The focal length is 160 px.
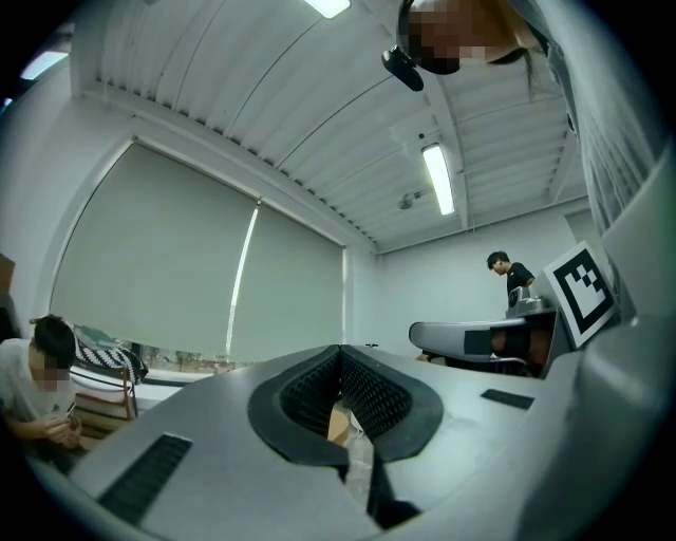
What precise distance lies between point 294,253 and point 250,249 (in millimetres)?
694

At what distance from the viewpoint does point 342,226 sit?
304.8 centimetres

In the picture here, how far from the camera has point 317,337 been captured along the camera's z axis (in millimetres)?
2452

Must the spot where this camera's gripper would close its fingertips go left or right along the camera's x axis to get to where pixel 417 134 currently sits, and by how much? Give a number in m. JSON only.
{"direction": "right", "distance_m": 0.951}

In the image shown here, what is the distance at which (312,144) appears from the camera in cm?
168.6

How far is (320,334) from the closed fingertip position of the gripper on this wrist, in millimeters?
2649

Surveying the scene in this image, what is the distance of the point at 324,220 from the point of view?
9.311 ft

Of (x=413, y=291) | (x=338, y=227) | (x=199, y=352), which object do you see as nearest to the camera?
(x=199, y=352)

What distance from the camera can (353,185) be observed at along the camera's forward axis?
2346mm

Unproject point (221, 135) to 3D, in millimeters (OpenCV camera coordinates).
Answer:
(-1432, -1623, 1365)

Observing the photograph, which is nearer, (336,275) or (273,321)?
(273,321)

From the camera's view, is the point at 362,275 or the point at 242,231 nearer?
the point at 242,231

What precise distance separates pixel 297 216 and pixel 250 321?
170.2 cm

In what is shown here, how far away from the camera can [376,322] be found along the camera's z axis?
3.641m

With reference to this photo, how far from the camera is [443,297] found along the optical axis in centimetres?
305.3

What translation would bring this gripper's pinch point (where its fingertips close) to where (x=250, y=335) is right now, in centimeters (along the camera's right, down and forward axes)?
(-102.8, 75.1, 155.4)

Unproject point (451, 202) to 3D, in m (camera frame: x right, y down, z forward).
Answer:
(1.661, -0.949, 1.951)

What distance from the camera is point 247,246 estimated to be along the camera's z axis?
1.855m

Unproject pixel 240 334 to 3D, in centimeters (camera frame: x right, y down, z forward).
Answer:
(-110.4, 76.4, 157.4)

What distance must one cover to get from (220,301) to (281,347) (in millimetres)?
978

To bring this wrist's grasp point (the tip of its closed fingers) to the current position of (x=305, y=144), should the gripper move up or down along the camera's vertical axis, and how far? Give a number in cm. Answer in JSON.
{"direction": "up", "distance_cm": 158.5}

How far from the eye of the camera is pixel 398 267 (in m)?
3.882

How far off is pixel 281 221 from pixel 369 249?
2292 millimetres

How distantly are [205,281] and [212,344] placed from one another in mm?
671

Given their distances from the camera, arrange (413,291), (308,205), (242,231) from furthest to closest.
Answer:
1. (413,291)
2. (308,205)
3. (242,231)

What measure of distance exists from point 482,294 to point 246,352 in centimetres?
411.1

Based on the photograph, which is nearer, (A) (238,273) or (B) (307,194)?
(A) (238,273)
